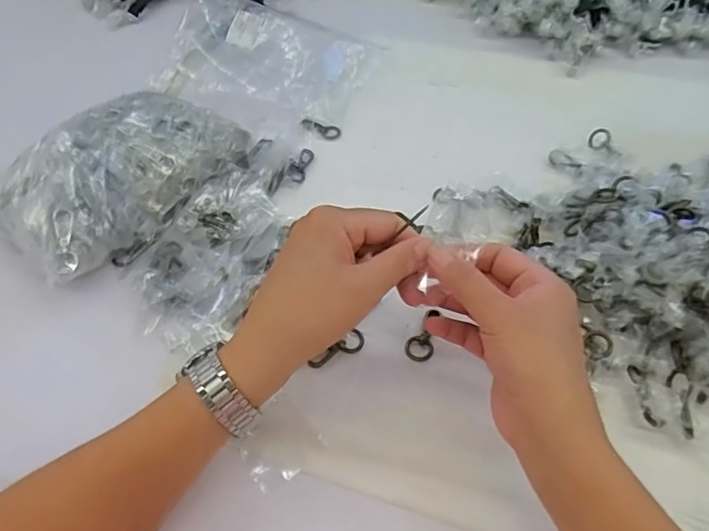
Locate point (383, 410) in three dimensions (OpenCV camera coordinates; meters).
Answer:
(0.021, 0.111, 0.397)

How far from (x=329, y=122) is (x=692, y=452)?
0.457m

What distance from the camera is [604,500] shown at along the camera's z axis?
28.1 cm

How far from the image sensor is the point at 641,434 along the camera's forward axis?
1.262ft

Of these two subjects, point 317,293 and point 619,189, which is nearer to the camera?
point 317,293

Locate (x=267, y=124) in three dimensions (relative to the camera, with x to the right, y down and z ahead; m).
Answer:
(-0.096, -0.155, 0.566)

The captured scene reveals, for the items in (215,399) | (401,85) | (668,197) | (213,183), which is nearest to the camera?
(215,399)

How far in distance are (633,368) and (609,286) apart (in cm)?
6.5

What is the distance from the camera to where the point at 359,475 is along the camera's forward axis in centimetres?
36.8

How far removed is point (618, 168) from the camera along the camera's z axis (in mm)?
539

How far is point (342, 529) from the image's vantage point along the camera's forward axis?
348 millimetres

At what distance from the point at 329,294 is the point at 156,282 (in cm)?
20.3

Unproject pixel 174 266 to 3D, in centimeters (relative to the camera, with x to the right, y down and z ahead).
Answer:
(-16.1, 0.1, 45.4)

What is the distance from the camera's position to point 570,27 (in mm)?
663

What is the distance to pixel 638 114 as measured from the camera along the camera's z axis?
618 millimetres

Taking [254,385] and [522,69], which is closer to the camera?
[254,385]

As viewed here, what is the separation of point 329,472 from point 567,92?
530mm

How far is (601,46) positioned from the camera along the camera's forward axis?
69.7 centimetres

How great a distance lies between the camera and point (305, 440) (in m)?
0.384

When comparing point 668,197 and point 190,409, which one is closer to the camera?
point 190,409

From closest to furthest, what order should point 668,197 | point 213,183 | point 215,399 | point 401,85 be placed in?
point 215,399, point 668,197, point 213,183, point 401,85

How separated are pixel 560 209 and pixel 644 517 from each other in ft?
0.943

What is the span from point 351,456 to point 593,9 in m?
0.624
